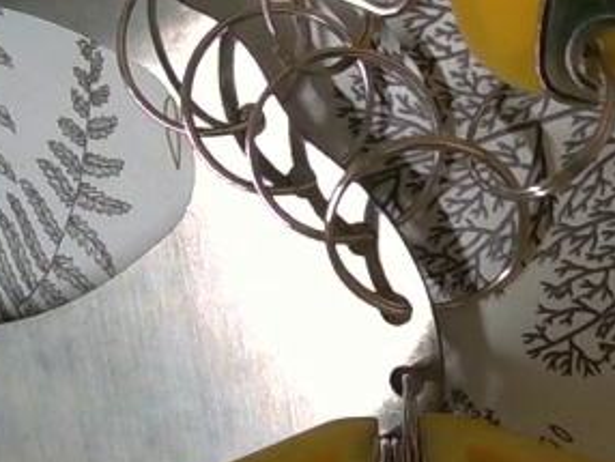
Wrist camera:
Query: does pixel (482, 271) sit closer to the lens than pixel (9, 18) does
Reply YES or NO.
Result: YES
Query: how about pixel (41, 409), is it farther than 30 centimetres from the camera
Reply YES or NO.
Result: NO
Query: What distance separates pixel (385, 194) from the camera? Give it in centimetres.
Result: 10.2
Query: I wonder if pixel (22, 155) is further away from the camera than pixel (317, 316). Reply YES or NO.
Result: YES
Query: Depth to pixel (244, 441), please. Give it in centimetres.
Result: 12.0
